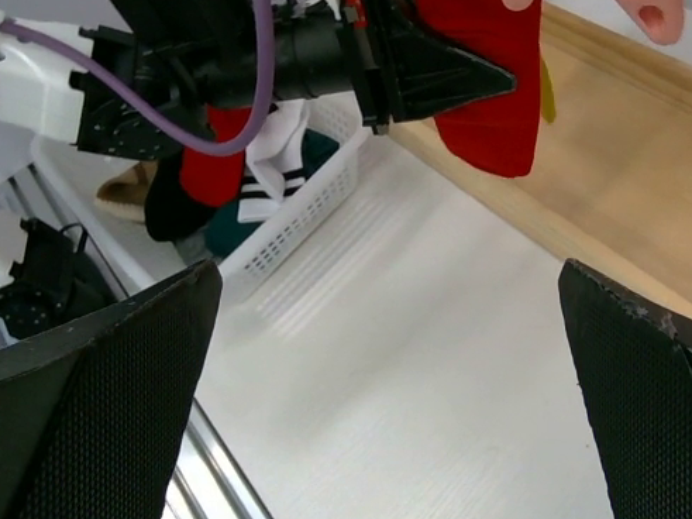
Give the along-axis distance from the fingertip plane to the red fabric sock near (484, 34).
Roughly 21.7 centimetres
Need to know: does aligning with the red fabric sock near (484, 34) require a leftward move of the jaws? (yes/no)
No
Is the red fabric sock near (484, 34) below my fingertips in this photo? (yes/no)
No
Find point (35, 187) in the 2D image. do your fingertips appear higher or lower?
Lower
